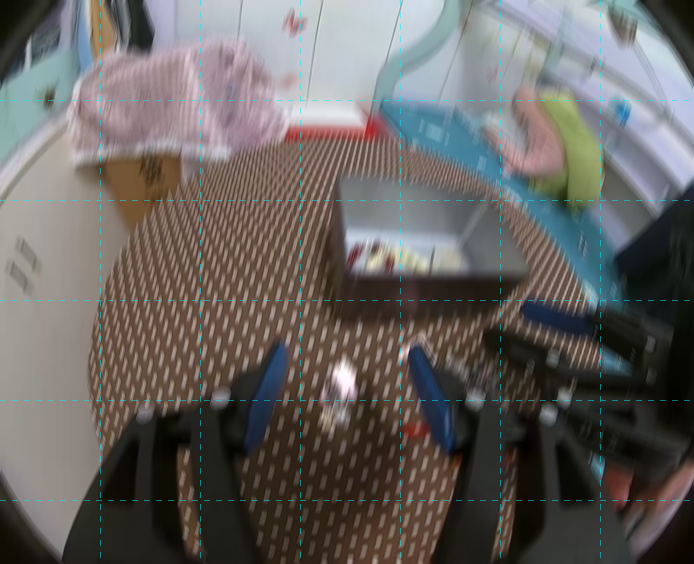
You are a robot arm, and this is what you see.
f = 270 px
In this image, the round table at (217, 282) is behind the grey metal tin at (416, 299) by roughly 2.8 cm.
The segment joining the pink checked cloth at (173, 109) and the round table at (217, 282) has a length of 72.4 cm.
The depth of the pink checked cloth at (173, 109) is 53.4 cm.
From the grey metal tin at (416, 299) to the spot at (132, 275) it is 25.3 cm.
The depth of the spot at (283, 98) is 120.2 cm.
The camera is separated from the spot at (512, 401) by 17.4 cm.
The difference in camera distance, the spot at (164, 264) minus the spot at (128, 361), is 5.5 cm.
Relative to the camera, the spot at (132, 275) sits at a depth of 19.2 cm.
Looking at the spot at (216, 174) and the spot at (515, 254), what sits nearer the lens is the spot at (515, 254).
